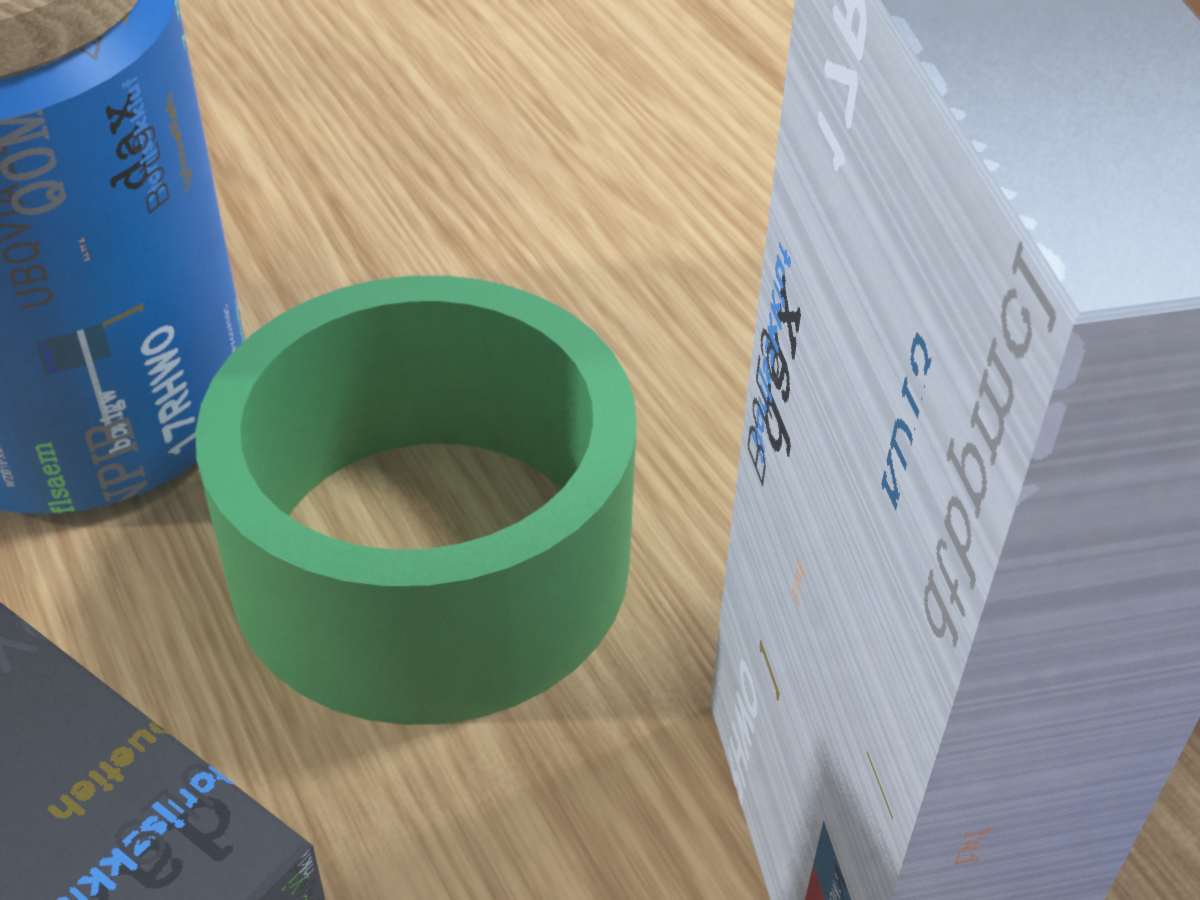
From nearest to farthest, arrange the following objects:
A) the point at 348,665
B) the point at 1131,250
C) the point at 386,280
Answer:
the point at 1131,250 → the point at 348,665 → the point at 386,280

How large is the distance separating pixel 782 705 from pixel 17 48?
187mm

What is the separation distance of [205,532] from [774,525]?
0.165 metres

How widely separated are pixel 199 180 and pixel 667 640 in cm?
14.8

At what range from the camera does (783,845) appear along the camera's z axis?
292 millimetres

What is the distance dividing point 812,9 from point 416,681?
0.172m

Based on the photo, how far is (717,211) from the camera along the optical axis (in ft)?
1.529

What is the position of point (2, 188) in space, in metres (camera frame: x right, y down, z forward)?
(-0.117, -0.051, 0.305)

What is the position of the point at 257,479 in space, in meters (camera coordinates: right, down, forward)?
(-0.078, 0.007, 0.351)

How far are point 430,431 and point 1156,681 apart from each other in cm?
22.7

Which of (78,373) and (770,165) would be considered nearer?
(78,373)

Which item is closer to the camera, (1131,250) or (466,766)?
(1131,250)

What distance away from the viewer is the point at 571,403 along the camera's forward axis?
35.9cm

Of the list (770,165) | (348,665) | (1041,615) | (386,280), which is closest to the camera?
(1041,615)

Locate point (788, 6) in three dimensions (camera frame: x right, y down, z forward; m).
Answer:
(0.067, -0.157, 0.549)

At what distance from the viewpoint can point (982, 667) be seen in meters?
0.189

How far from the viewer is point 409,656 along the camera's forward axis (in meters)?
0.320

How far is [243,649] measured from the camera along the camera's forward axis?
0.351 m

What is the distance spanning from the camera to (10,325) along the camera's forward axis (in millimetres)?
328

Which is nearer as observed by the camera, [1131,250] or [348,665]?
[1131,250]

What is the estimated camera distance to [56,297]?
32.6cm

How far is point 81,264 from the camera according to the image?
324 millimetres
